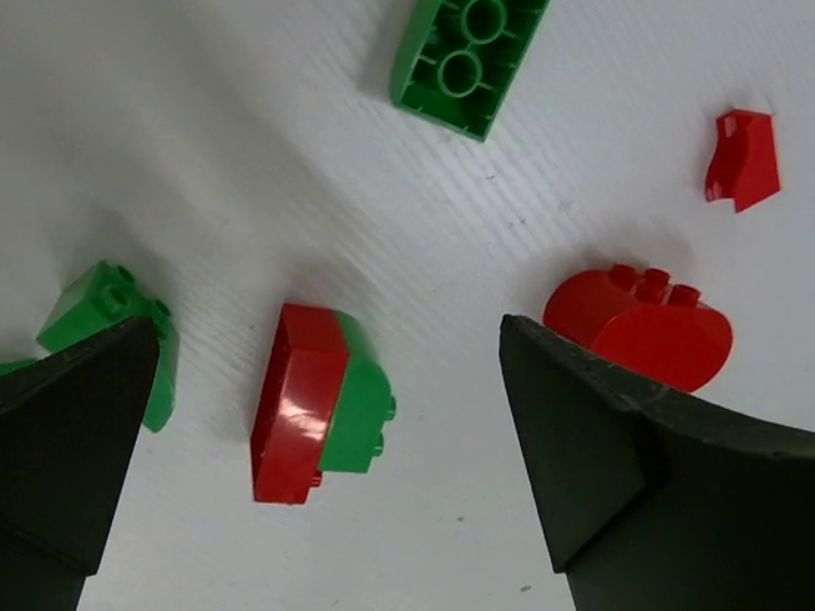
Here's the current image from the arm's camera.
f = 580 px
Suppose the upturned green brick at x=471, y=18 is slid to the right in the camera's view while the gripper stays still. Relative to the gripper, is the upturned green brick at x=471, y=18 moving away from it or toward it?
away from it
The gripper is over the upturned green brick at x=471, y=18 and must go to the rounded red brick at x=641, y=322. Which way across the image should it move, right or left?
right
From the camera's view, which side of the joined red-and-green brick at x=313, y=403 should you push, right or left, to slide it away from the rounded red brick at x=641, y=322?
right
